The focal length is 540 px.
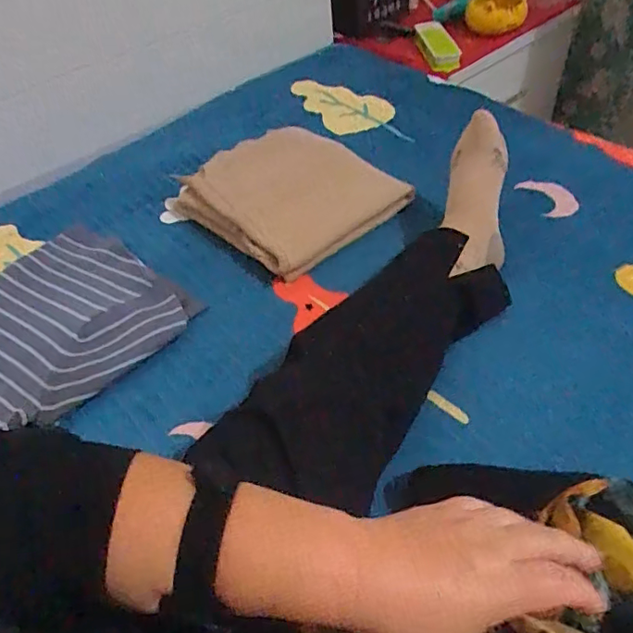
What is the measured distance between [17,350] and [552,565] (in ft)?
1.917

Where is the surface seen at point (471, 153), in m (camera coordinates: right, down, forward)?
(0.189, -0.199, 0.669)

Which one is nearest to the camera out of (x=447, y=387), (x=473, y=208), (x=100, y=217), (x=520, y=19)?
(x=447, y=387)

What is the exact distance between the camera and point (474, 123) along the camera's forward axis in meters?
0.670

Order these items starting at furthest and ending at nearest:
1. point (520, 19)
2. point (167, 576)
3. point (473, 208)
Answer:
point (520, 19) → point (473, 208) → point (167, 576)

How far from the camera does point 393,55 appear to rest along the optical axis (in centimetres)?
111.7

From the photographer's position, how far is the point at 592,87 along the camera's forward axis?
137.6 centimetres

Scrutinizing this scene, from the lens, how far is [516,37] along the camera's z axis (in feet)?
3.724

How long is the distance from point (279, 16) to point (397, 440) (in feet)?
3.310

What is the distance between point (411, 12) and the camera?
123.0 centimetres

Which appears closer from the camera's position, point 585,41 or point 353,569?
point 353,569

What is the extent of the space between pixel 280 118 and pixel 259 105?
45 mm

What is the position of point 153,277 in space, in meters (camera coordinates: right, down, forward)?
(-0.213, -0.050, 0.694)

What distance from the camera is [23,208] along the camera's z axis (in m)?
0.835

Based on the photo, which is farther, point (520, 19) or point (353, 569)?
point (520, 19)

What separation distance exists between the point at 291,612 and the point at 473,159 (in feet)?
1.845

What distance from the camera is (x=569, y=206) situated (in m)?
0.749

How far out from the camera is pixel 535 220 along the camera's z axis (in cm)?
73.6

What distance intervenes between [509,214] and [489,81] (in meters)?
0.557

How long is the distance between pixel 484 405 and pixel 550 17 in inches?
37.96

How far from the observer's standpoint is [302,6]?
3.732 feet

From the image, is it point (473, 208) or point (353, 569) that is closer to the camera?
point (353, 569)

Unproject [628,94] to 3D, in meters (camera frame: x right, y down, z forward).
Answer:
(0.747, -0.529, 1.330)
